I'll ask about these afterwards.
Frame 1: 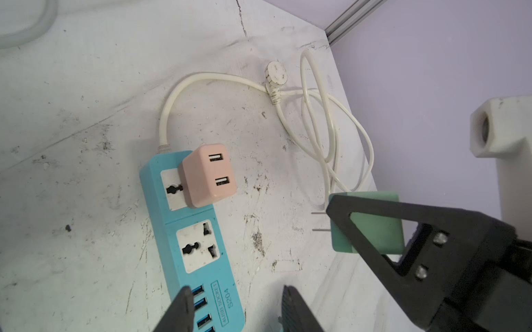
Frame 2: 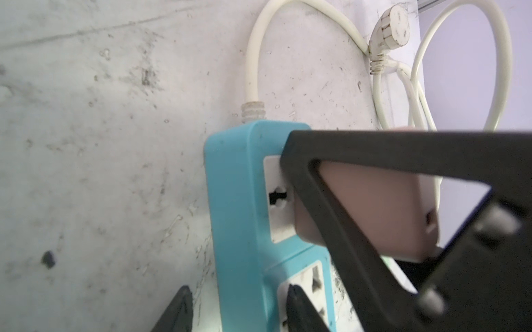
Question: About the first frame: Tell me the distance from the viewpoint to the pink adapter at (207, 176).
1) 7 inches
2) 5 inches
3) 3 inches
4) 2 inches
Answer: 1) 7 inches

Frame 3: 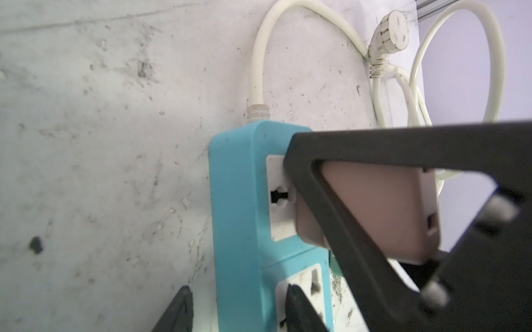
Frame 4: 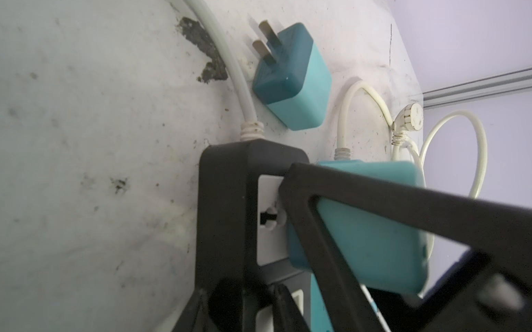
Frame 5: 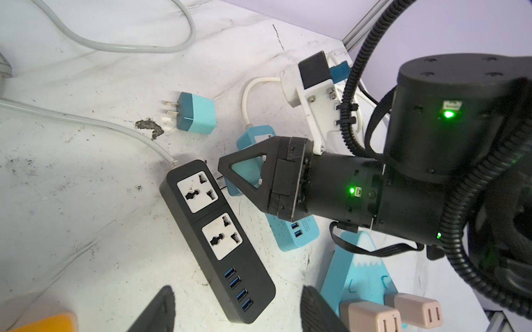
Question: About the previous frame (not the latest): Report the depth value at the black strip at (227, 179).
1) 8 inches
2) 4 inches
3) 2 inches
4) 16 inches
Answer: 2) 4 inches

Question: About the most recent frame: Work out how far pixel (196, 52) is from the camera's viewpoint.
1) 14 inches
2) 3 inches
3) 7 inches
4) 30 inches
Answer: 1) 14 inches

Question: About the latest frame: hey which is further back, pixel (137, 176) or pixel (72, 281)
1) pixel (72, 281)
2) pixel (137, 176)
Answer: 2) pixel (137, 176)

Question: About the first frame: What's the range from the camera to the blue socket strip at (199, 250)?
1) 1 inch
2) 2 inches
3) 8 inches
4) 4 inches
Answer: 3) 8 inches

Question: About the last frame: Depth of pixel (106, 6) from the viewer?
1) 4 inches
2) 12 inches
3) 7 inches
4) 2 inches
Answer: 2) 12 inches

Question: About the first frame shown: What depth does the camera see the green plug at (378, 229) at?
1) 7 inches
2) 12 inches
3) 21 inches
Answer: 1) 7 inches

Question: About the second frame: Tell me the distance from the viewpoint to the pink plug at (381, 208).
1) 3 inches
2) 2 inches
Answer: 1) 3 inches

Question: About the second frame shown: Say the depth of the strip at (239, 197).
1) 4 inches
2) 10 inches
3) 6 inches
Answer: 1) 4 inches

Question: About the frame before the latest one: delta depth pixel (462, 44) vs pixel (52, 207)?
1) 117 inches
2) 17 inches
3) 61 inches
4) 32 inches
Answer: 2) 17 inches

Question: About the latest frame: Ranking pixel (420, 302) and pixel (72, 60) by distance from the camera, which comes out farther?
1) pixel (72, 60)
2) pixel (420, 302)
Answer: 2) pixel (420, 302)

